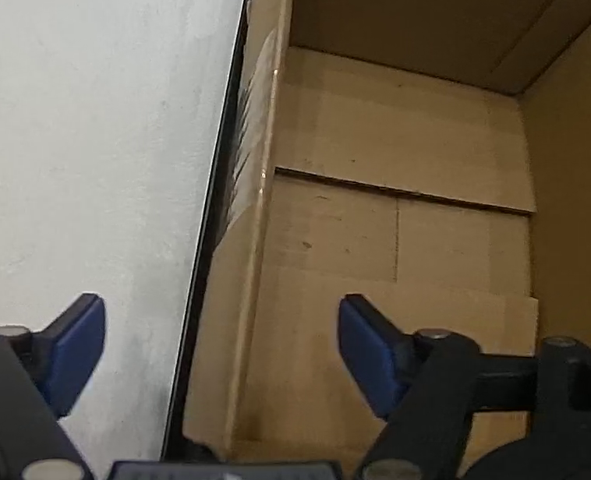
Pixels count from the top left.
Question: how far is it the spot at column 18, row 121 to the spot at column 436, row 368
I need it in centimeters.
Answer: 22.7 centimeters.

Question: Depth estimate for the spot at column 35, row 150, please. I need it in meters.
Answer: 0.241 meters.

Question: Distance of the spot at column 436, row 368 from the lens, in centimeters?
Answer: 9.3 centimeters.

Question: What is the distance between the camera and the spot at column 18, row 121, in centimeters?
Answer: 24.4 centimeters.

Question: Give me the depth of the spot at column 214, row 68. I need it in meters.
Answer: 0.269 meters.

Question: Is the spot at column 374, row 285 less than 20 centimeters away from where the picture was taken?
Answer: No.

